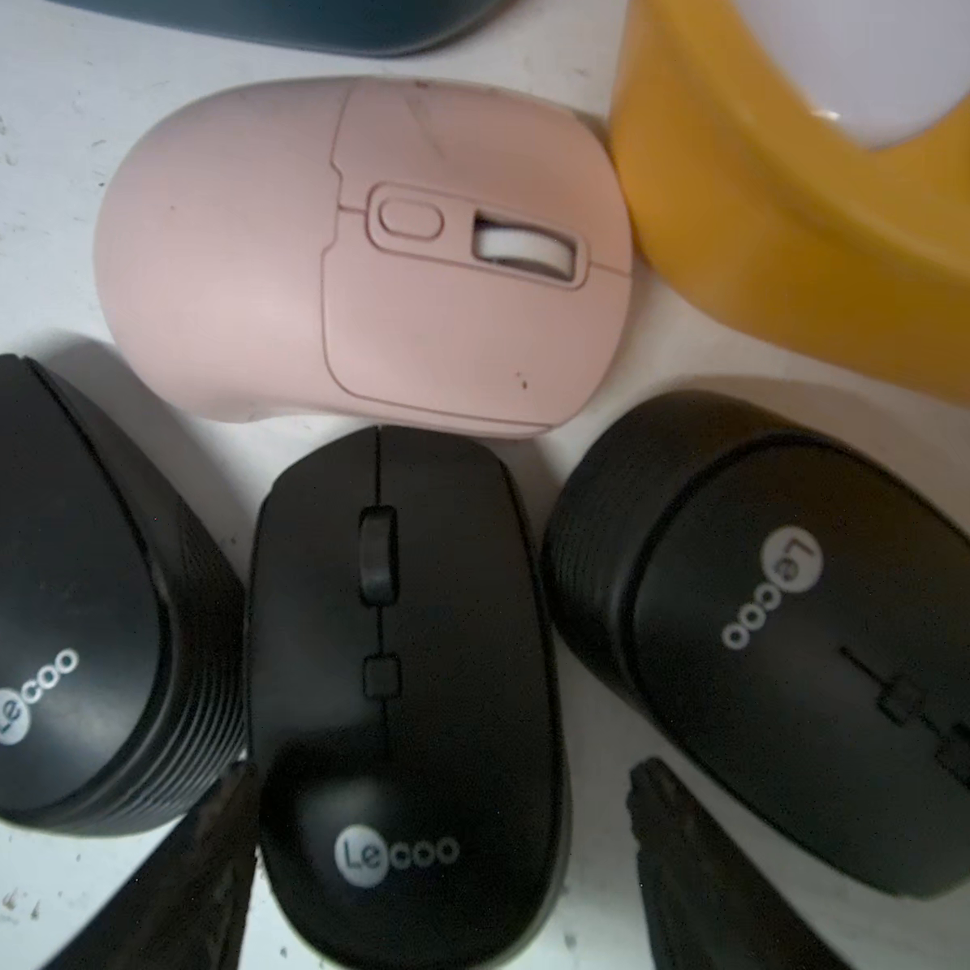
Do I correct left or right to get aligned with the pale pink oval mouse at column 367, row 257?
left
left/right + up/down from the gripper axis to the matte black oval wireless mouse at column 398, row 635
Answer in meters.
0.009 m to the left, 0.022 m up
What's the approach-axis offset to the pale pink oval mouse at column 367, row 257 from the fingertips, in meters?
around 0.031 m
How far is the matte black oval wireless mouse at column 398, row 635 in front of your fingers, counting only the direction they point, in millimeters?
around 11 mm
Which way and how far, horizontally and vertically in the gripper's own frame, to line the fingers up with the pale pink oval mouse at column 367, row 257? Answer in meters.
0.014 m to the left, 0.078 m up
